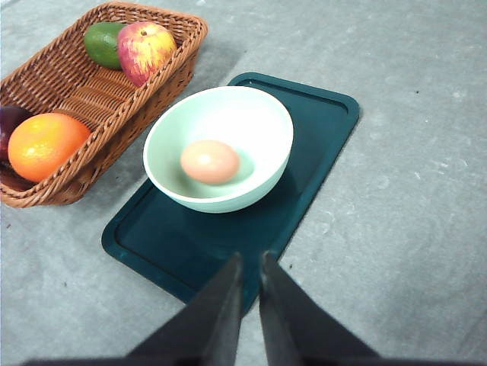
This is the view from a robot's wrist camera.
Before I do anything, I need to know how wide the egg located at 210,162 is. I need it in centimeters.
6 centimeters
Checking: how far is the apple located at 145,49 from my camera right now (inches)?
15 inches
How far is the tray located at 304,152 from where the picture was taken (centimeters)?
35 centimeters
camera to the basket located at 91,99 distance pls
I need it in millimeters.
451 millimeters
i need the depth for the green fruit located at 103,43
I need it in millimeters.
430 millimeters
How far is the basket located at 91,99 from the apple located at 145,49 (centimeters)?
12 centimeters
